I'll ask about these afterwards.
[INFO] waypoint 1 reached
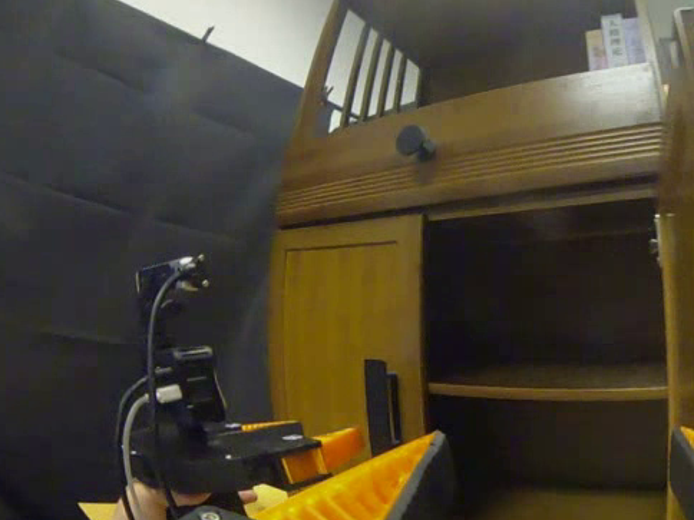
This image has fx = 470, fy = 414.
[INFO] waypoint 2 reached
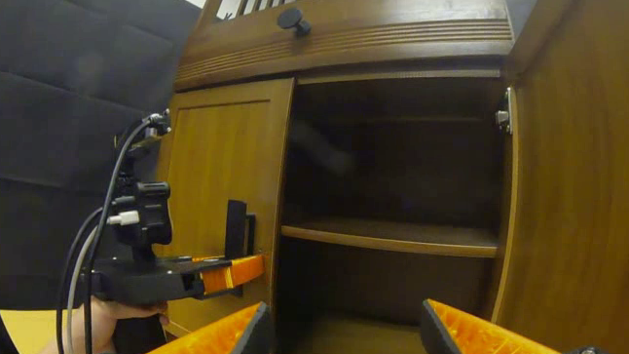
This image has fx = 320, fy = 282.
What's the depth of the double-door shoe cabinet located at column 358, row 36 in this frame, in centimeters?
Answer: 36.5
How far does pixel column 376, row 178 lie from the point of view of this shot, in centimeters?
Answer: 68.6
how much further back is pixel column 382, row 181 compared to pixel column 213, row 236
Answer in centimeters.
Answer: 23.9
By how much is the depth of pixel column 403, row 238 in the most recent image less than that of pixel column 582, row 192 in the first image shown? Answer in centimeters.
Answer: 7.3
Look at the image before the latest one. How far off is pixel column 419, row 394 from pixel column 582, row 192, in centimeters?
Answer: 30.7
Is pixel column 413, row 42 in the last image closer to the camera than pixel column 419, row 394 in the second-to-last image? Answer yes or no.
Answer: yes
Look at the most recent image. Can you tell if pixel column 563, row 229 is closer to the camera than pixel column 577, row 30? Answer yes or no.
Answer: no
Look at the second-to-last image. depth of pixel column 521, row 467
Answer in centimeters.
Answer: 74.5
